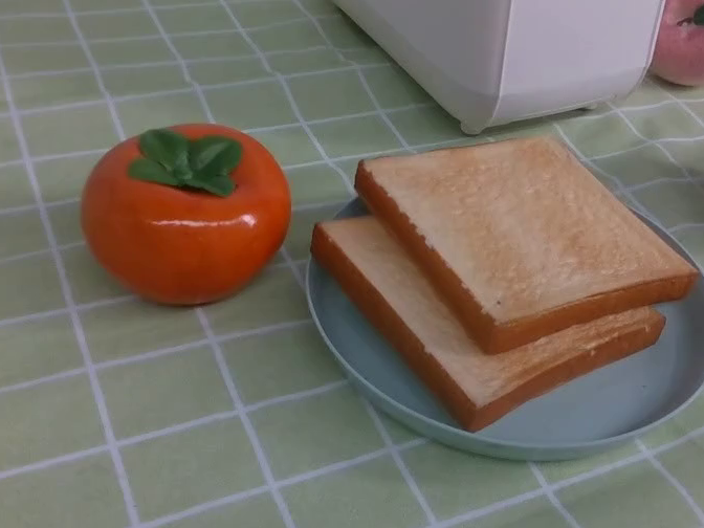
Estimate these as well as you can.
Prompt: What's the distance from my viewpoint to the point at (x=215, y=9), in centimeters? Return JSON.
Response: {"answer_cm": 65}

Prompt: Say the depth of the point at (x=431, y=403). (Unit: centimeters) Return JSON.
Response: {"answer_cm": 37}

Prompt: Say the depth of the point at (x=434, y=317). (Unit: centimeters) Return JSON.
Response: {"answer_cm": 38}

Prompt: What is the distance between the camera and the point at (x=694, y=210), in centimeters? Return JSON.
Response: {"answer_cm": 51}

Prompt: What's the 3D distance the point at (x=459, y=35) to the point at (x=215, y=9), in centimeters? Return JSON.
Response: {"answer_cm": 21}

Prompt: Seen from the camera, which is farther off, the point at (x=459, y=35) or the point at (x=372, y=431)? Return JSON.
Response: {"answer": "point at (x=459, y=35)"}

